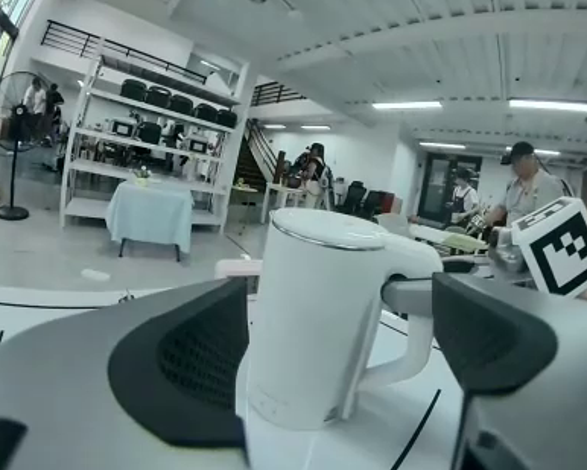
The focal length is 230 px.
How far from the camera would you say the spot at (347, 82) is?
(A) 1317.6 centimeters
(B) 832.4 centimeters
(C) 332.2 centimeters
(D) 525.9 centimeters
C

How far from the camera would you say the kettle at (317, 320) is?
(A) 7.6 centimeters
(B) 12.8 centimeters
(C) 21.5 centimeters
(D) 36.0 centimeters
C

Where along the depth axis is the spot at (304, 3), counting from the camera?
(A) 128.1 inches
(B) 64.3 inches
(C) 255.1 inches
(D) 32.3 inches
B

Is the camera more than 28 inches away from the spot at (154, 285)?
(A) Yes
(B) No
A

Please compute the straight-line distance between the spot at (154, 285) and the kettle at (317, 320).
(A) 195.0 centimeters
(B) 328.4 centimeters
A

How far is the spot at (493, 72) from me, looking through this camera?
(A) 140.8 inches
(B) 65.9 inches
B

